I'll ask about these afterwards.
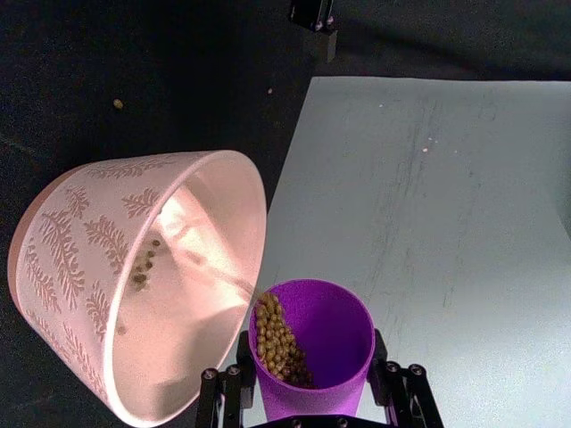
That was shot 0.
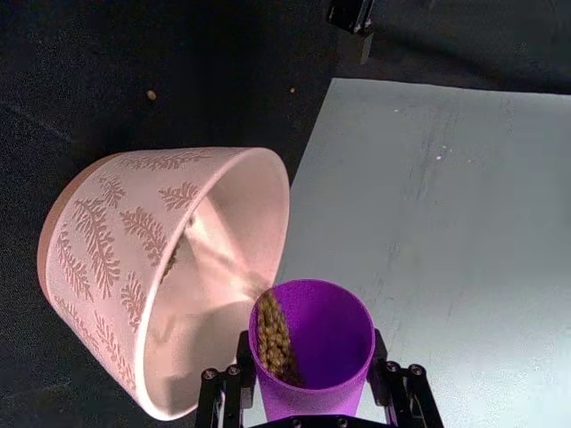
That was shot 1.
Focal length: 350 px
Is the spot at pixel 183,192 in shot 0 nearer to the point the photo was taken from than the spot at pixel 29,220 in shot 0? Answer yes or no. No
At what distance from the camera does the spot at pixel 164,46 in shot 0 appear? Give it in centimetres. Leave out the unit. 21.6
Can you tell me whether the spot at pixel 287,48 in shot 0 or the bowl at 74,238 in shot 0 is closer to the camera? bowl at 74,238 in shot 0
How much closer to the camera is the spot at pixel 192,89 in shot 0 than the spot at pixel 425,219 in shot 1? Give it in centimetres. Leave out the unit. 44.9
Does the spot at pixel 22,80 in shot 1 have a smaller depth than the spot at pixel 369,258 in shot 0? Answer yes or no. Yes
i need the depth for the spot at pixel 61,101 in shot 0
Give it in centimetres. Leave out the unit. 16.3
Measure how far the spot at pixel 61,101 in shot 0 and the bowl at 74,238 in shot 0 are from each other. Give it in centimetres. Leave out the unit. 7.4
